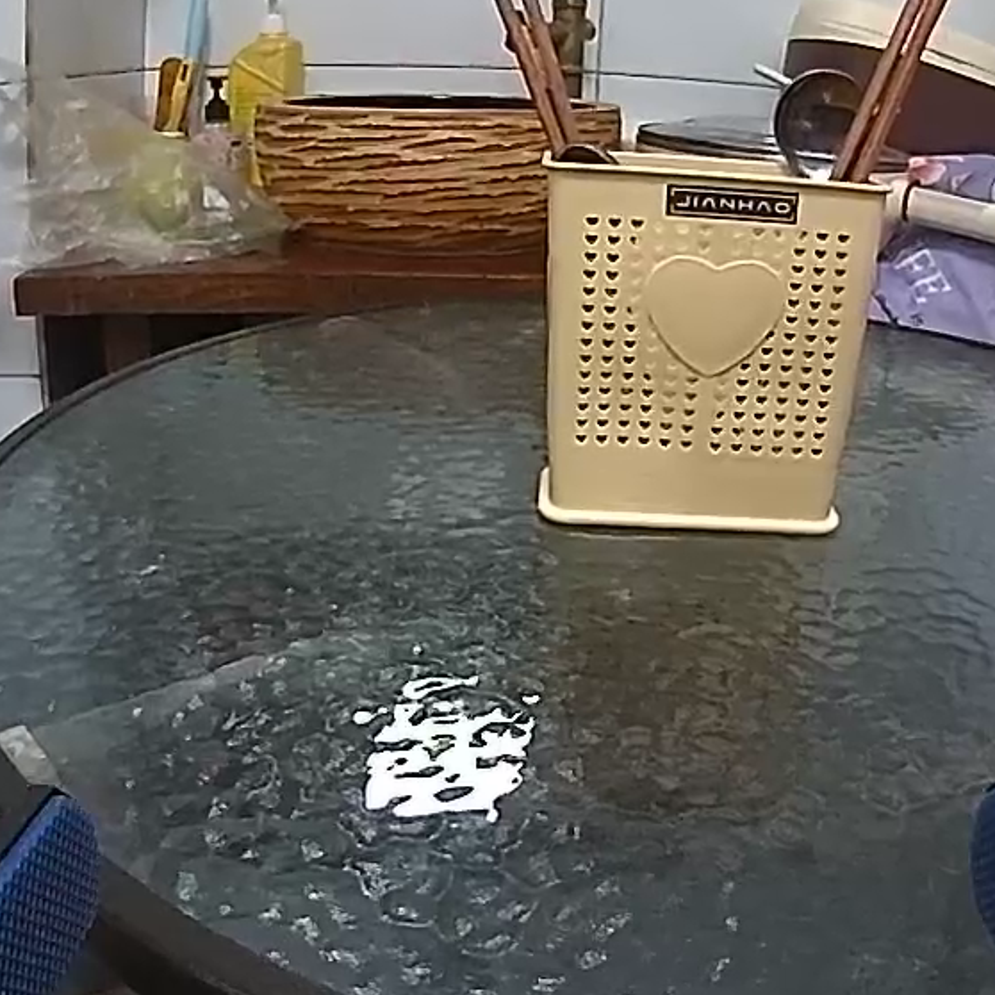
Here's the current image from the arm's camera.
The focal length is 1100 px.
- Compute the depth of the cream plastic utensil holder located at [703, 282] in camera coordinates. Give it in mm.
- 435 mm
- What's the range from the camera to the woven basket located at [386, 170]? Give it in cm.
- 96.9 cm
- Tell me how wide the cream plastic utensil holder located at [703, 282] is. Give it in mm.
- 131 mm
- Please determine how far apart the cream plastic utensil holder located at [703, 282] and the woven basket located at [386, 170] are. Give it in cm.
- 60.7 cm
